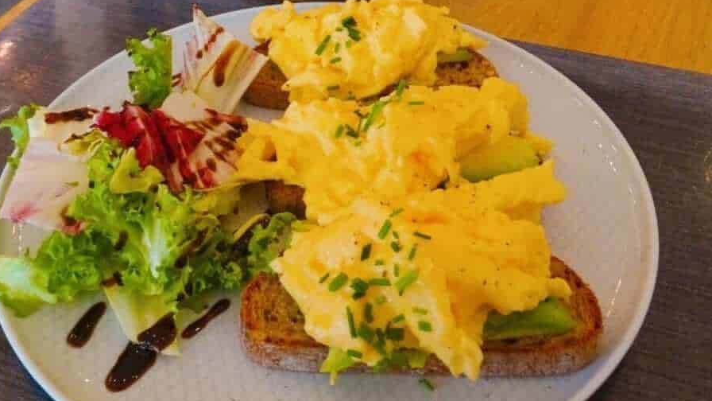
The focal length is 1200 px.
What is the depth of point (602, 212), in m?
0.55
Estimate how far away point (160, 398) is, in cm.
47.7
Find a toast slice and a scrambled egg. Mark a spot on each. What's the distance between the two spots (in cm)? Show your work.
Toast slice: at (499, 356), depth ≈ 48.0 cm
Scrambled egg: at (382, 144), depth ≈ 52.6 cm
Gap in the image plane ≈ 9.4 cm
Depth gap = 52.6 - 48.0 = 4.6 cm
Straight-line distance = √(gap in the image plane² + depth gap²) = √(9.4² + 4.6²) = 10.5 cm
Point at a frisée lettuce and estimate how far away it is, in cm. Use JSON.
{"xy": [129, 204], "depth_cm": 51.8}
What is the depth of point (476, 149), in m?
0.55
